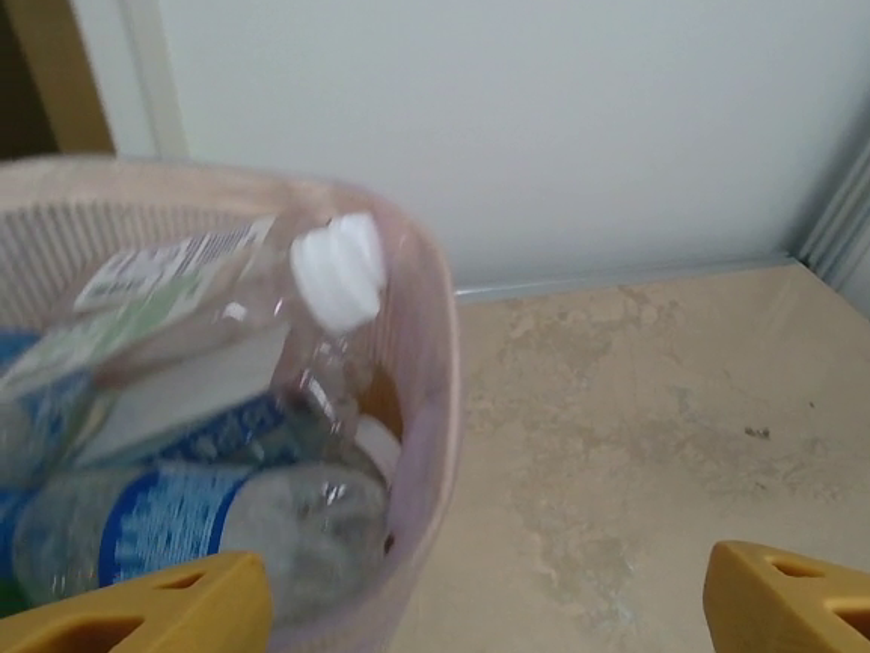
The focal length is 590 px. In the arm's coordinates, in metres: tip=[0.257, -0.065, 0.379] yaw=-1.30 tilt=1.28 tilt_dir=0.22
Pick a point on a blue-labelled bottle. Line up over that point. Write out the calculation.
Blue-labelled bottle: pixel (183, 524)
Spot straight below the gripper: below the image
Gap right in the image ~ -0.082 m
Gap up in the image ~ 0.055 m
Image right, in the arm's axes = (cos(yaw), sin(yaw)) = (cos(-1.30), sin(-1.30)) = (0.267, -0.964)
Image up, in the arm's axes = (-sin(yaw), cos(yaw)) = (0.964, 0.267)
Move = gap right * image right + gap up * image up = -0.082 * (0.267, -0.964) + 0.055 * (0.964, 0.267) = (0.031, 0.094) m
Goal = tip + move = (0.257, -0.065) + (0.031, 0.094) = (0.288, 0.029) m
Length of the move = sqrt(0.031**2 + 0.094**2) = 0.099 m
Lined up before the move (within 0.02 m)? 0.099 >= 0.02, so no
